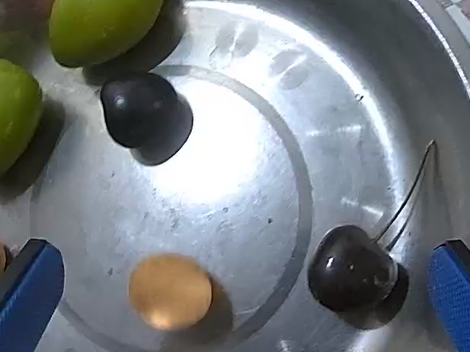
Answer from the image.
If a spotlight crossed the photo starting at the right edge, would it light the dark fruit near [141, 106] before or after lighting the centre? after
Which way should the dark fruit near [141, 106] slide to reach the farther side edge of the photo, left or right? right
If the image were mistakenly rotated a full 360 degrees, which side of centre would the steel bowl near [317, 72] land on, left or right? right
